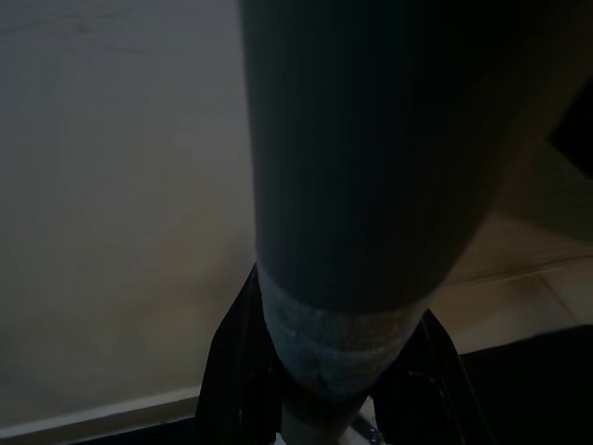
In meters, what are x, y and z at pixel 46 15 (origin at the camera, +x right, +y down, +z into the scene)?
(-0.157, -0.131, 0.230)

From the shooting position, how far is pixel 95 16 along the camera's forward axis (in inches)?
9.26

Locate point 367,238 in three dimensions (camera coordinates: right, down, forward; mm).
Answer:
(9, 2, 49)

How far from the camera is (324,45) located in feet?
0.130

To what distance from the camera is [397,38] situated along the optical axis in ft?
0.128

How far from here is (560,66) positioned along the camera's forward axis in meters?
0.040

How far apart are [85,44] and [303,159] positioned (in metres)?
0.269

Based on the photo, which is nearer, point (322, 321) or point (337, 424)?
point (322, 321)

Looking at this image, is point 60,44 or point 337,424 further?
point 60,44

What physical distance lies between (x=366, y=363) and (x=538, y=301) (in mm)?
986

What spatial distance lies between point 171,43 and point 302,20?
251 mm

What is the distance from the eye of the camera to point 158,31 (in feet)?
0.809

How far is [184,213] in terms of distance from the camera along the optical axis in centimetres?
36.7

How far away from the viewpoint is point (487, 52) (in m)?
0.040

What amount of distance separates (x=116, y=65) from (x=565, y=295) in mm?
1019

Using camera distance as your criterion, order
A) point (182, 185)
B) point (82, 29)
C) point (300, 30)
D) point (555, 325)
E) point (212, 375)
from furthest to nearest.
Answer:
1. point (555, 325)
2. point (182, 185)
3. point (82, 29)
4. point (212, 375)
5. point (300, 30)

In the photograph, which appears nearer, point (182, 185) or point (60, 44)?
point (60, 44)

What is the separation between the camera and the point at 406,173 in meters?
0.044

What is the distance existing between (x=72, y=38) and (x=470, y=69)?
282 mm

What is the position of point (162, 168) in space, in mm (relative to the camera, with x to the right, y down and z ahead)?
(-118, -49, 325)

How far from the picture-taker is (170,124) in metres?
0.296

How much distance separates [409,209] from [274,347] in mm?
38

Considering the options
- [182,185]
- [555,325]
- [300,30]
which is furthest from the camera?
[555,325]
